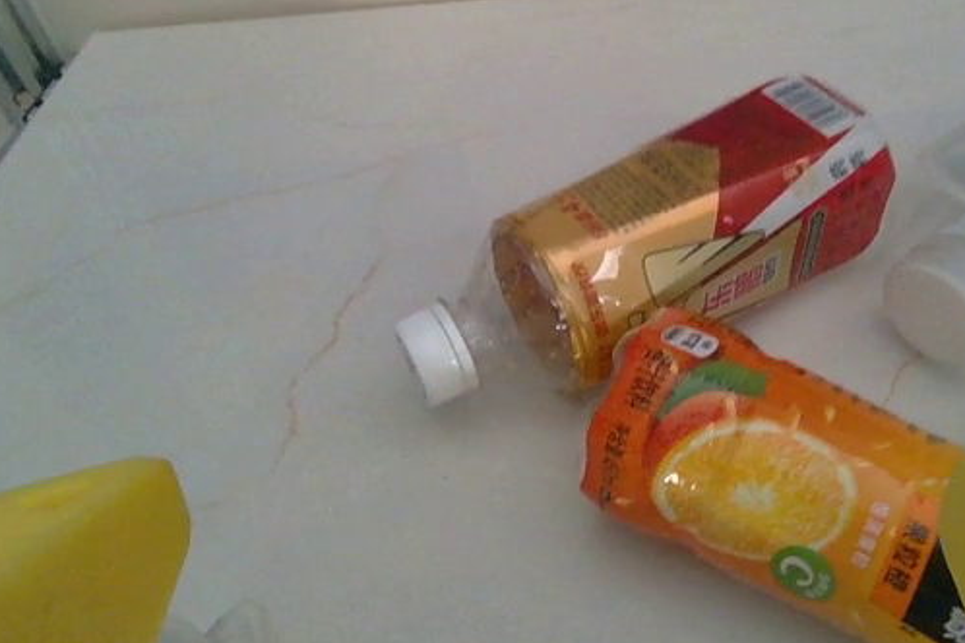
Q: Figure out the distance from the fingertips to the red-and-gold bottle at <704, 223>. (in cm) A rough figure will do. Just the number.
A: 16
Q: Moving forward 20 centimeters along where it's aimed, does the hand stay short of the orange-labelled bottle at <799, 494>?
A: nope
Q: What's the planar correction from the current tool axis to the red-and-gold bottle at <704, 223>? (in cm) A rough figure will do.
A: right: 5; down: 4
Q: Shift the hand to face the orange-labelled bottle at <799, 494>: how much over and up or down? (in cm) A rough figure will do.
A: right: 6; down: 7
